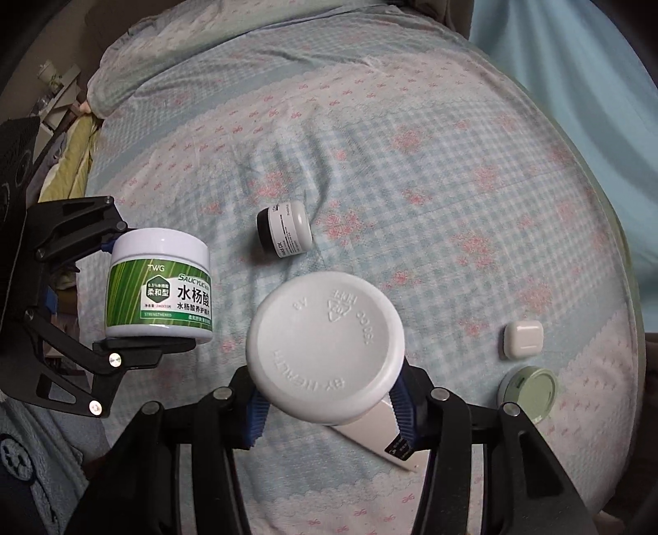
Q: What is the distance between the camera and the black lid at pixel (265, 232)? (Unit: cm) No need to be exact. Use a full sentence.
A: The black lid at pixel (265, 232) appears at a camera distance of 24 centimetres.
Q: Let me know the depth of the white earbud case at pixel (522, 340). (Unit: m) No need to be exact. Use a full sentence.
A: The white earbud case at pixel (522, 340) sits 0.21 metres from the camera.
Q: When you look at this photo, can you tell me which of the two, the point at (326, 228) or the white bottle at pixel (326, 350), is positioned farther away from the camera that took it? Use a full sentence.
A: Ranking the point at (326, 228) and the white bottle at pixel (326, 350) by depth, the farther comes out as the point at (326, 228).
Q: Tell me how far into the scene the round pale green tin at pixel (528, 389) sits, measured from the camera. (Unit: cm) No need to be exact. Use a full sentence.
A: The z-distance from the camera to the round pale green tin at pixel (528, 389) is 18 centimetres.
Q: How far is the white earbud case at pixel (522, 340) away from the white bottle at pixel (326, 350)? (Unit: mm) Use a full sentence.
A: The distance separating the white earbud case at pixel (522, 340) and the white bottle at pixel (326, 350) is roughly 263 millimetres.
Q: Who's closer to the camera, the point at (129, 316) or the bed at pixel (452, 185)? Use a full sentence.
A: Between the point at (129, 316) and the bed at pixel (452, 185), the one closer to the camera is the point at (129, 316).
